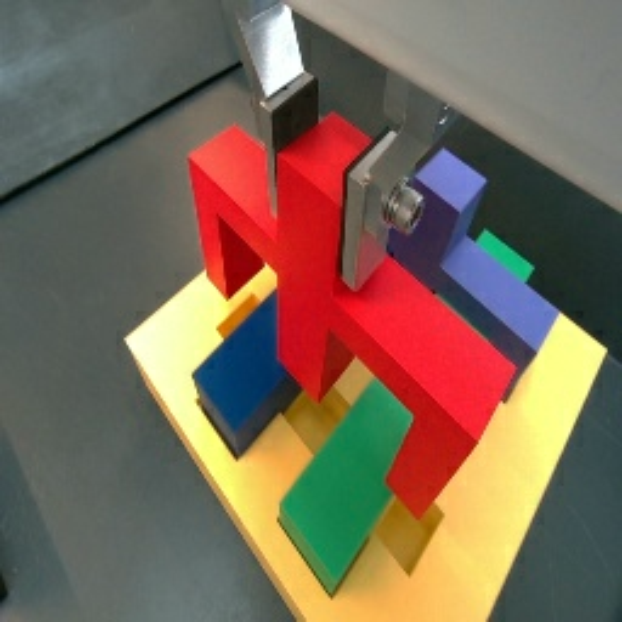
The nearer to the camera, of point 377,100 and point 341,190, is point 341,190.
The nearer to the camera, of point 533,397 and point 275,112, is point 275,112.
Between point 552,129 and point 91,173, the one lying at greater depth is point 91,173.
